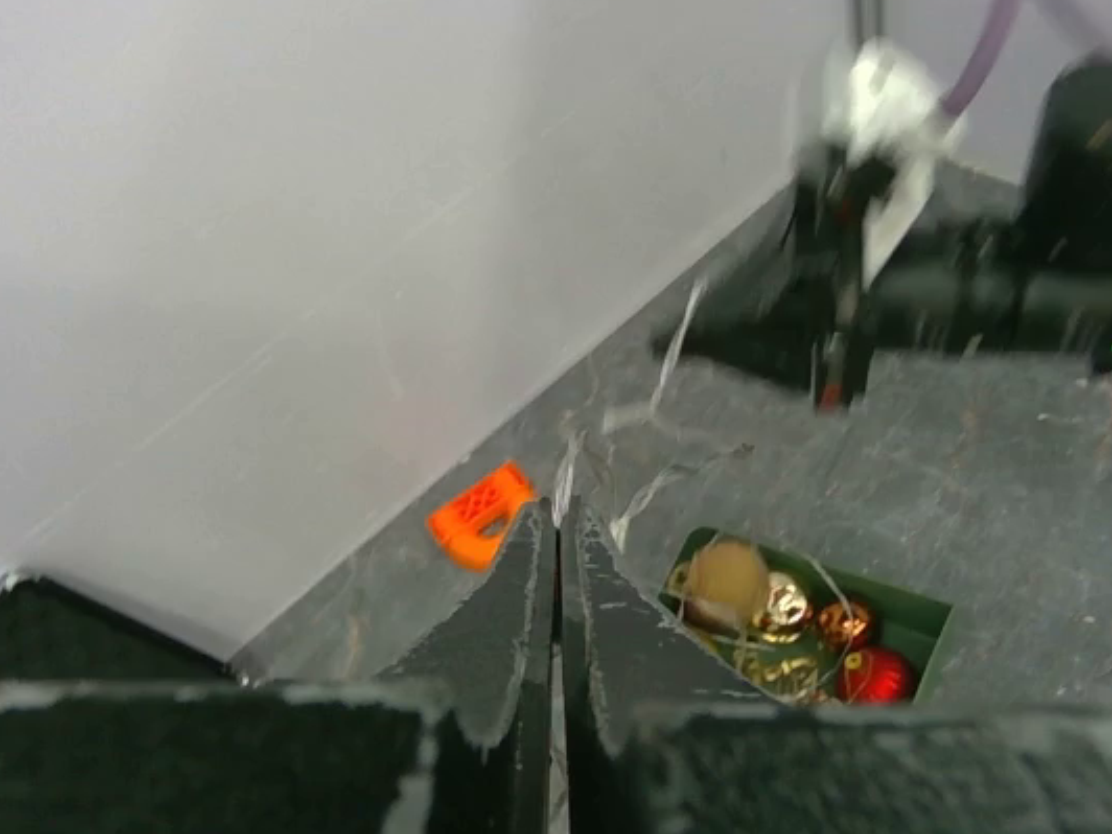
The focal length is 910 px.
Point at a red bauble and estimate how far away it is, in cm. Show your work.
Location: (874, 682)
Opposite edges: (839, 675), (912, 675)
Span in pixels = 912 - 839 = 73 px
Physical span ~ 4.7 cm
Depth = focal length * physical span / span in pixels = 910 * 4.7 / 73 = 58.6 cm
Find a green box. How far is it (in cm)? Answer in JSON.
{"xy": [912, 615], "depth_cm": 64.4}
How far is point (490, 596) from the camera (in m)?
0.102
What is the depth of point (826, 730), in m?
0.032
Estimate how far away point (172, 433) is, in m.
0.683
